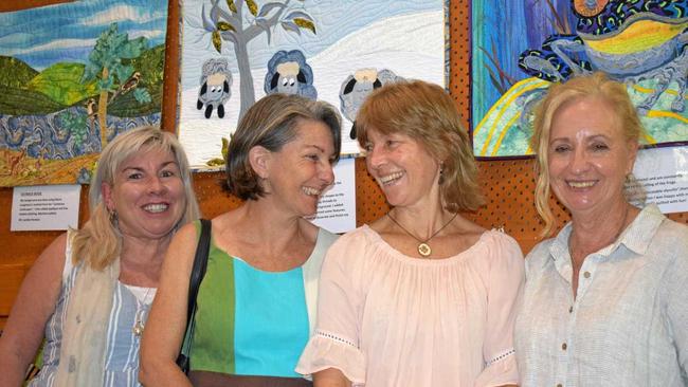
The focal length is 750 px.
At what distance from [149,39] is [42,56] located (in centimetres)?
69

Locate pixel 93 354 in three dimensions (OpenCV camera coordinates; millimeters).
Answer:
(-894, 576, 2680)

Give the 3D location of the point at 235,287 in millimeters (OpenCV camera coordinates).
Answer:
(-353, 305, 2441)

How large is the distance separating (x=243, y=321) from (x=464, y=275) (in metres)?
0.73

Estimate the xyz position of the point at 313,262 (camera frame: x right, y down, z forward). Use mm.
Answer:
(-102, 234, 2535)

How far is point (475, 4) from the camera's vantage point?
2.77 meters

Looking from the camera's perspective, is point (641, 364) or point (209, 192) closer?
point (641, 364)

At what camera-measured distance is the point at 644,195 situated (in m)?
2.21

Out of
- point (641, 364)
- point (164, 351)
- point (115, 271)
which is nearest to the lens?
point (641, 364)

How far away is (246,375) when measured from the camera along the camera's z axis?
7.73 feet

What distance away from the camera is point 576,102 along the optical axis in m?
2.08

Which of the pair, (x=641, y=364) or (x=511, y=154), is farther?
(x=511, y=154)

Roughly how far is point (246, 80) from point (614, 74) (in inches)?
58.9

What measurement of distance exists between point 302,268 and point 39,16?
2223 millimetres

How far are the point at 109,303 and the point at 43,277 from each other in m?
0.31

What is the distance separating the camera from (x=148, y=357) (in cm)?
236

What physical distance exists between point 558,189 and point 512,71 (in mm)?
717

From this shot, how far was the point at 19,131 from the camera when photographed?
12.4 ft

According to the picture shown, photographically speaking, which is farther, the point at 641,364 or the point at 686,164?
the point at 686,164

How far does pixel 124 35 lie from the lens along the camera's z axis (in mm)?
3537

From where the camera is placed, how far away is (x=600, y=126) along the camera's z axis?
2.02 m

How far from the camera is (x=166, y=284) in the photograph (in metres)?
2.43

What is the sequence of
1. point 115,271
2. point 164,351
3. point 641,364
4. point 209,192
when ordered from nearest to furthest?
point 641,364 → point 164,351 → point 115,271 → point 209,192
